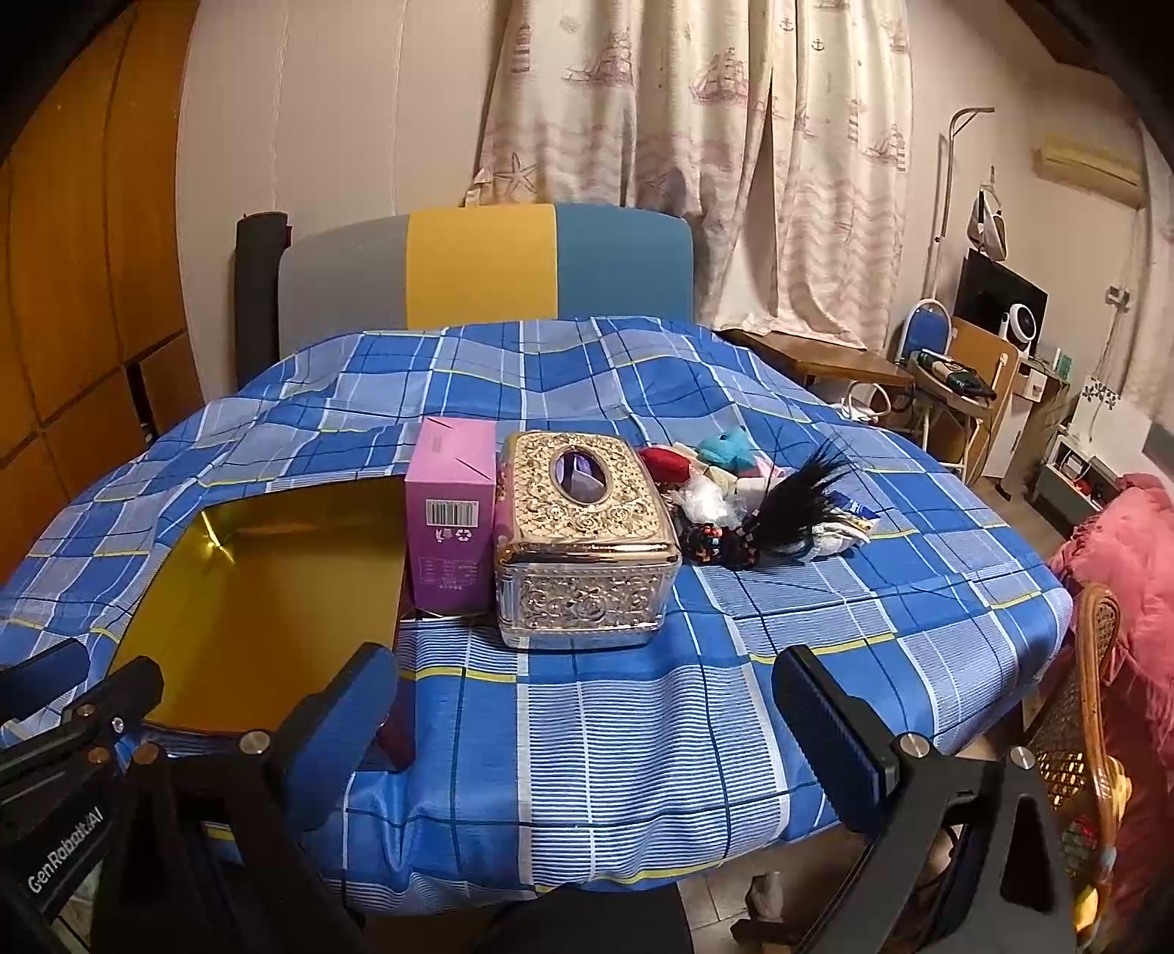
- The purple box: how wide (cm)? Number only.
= 6
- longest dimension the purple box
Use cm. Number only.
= 15
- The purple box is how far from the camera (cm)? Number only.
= 30
